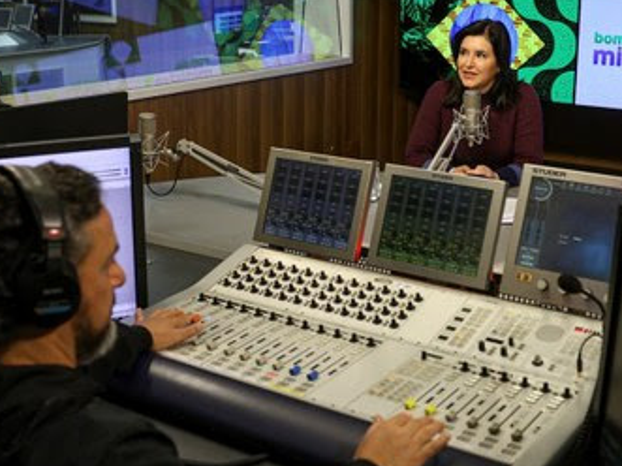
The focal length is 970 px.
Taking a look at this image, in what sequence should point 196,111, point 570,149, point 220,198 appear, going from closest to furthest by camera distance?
1. point 220,198
2. point 196,111
3. point 570,149

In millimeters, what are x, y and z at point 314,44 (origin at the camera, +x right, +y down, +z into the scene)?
(26, -1307, 6693)

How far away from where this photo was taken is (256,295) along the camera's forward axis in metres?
2.01

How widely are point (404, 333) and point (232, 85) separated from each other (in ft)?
13.6

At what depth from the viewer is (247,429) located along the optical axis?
5.11 feet

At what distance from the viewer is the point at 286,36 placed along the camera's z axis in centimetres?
654

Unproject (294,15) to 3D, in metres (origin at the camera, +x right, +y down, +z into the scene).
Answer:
(-0.12, -1.48, 6.59)

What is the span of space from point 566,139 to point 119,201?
5.19 m

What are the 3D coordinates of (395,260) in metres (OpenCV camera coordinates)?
(0.18, 0.06, 2.01)

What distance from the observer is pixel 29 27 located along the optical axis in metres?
4.97

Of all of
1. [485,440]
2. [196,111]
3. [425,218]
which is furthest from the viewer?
[196,111]

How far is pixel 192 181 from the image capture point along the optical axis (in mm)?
3499

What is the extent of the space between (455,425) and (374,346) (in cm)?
32

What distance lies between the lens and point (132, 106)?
200 inches

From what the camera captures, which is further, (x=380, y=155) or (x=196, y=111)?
(x=380, y=155)

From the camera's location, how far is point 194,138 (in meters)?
5.59

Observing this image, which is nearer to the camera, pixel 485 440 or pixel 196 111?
pixel 485 440

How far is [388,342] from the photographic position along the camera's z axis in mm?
1761

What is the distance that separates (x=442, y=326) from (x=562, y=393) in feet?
0.99

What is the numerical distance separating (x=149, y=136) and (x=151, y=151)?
5cm

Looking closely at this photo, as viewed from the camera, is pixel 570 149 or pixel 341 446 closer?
pixel 341 446

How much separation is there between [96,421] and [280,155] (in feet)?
4.07

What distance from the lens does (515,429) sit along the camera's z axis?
1.44 meters
